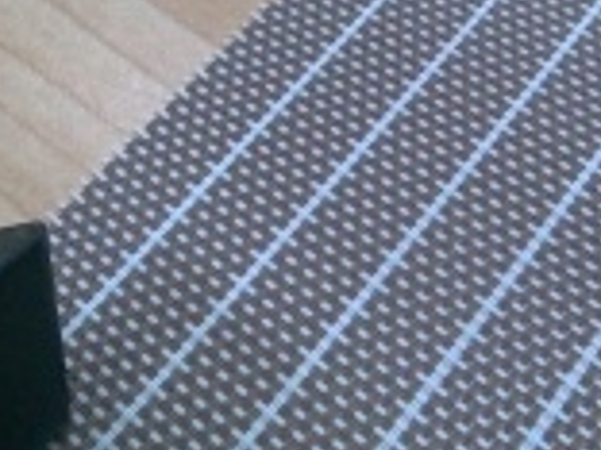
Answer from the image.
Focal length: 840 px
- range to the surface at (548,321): 98 millimetres
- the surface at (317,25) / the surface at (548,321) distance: 53 millimetres
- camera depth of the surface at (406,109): 112 millimetres
